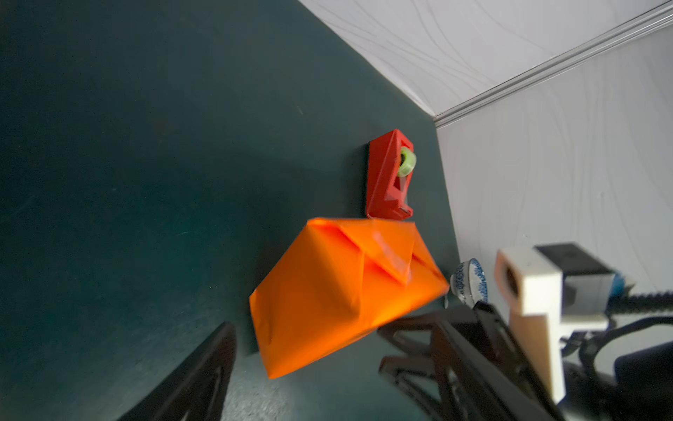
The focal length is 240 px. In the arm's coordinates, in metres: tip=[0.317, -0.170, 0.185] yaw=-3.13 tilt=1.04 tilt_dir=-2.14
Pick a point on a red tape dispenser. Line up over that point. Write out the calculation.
Red tape dispenser: pixel (391, 164)
Going straight down, the gripper lands at: (196, 314)
Offset right in the image ≈ 0.252 m
Offset up in the image ≈ 0.210 m
Image right, in the arm's axes = (cos(yaw), sin(yaw)) = (cos(-3.13), sin(-3.13)) = (-1.000, -0.012)
Image up, in the arm's axes = (-sin(yaw), cos(yaw)) = (0.012, -1.000)
Move = offset right × image right + offset up × image up = 0.252 × (-1.000, -0.012) + 0.210 × (0.012, -1.000) = (-0.249, -0.213) m
Goal = tip + move = (0.317, -0.170) + (-0.249, -0.213) = (0.068, -0.383) m
Length of the move = √((-0.249)² + (-0.213)²) = 0.328 m
Lined up already (within 0.02 m)? 0.328 ≥ 0.02, so no
